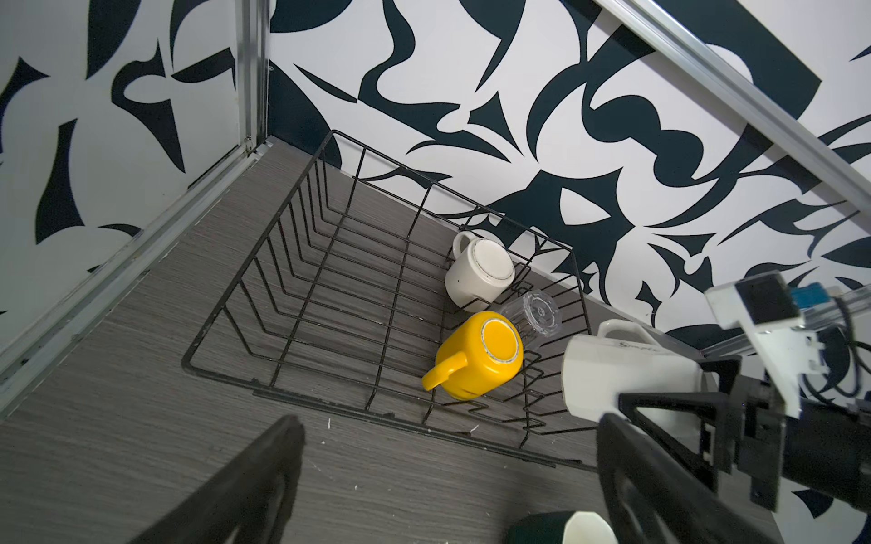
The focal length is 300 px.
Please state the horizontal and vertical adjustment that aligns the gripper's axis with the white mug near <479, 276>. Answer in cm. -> right: 5 / down: 12
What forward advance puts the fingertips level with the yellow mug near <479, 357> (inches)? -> 7
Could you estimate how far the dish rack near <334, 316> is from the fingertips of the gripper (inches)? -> 13
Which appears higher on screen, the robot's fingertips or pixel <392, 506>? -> the robot's fingertips
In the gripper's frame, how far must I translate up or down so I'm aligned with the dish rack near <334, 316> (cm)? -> down: 15
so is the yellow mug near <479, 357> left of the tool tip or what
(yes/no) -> no
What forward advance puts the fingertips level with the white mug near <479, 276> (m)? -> 0.31
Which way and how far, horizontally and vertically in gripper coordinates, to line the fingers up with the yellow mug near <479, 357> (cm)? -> right: 4 / down: 15
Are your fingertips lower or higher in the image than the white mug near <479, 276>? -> lower
